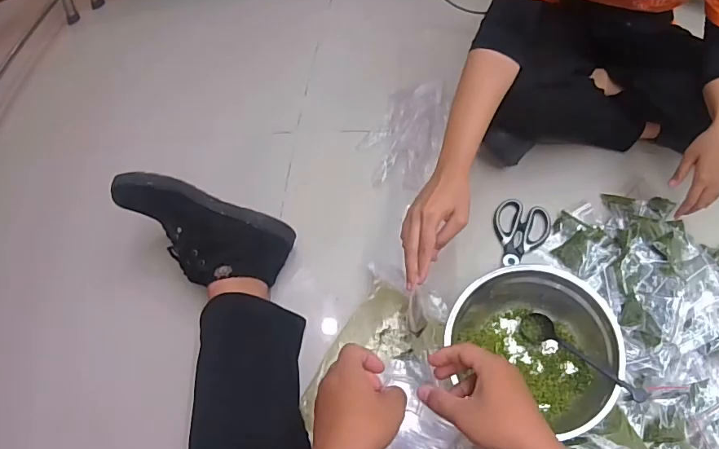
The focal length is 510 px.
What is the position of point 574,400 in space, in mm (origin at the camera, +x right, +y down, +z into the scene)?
(280, 230, 590)

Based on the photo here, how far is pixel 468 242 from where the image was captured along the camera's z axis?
729mm

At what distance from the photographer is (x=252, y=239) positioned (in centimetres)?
67.4

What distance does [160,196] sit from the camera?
0.65 meters

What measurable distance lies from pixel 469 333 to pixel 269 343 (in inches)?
10.23

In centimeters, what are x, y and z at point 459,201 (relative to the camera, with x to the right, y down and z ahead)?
(12.1, -2.8, 60.7)

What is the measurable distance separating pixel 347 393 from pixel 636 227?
0.54 m

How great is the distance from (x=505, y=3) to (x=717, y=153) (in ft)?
1.21

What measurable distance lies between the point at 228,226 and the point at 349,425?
13.65 inches

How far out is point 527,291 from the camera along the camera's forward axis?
0.65 m

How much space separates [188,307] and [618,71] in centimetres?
76.8

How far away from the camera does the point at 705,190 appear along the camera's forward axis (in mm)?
595

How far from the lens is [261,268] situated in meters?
0.68

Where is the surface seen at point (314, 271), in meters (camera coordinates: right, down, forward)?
(-0.065, 0.066, 0.723)

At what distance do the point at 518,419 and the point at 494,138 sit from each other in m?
0.48

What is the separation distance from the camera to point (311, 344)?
660mm

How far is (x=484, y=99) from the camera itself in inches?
24.73

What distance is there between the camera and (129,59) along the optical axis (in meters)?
0.97
